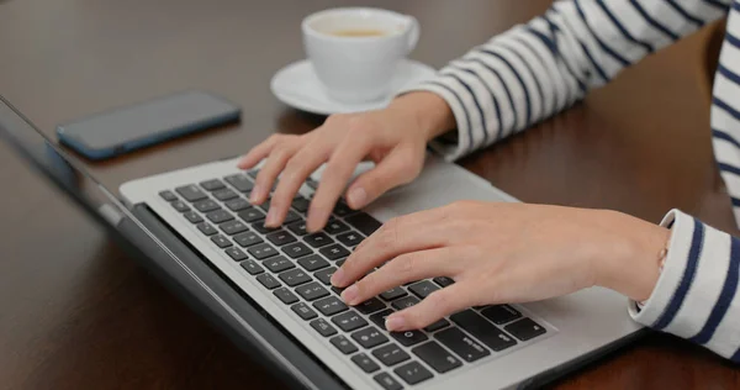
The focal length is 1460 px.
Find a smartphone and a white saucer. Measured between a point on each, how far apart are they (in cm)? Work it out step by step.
Smartphone: at (146, 124), depth ≈ 118.2 cm
White saucer: at (316, 96), depth ≈ 124.8 cm
Offset in the image plane ≈ 13.8 cm
Depth offset = 124.8 − 118.2 = 6.6 cm
Total distance = √(offset in the image plane² + depth offset²) = √(13.8² + 6.6²) = 15.3 cm
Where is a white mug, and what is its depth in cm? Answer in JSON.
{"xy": [358, 51], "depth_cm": 121.9}
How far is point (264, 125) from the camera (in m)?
1.22
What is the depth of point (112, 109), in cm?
121.2
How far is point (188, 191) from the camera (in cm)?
107.1
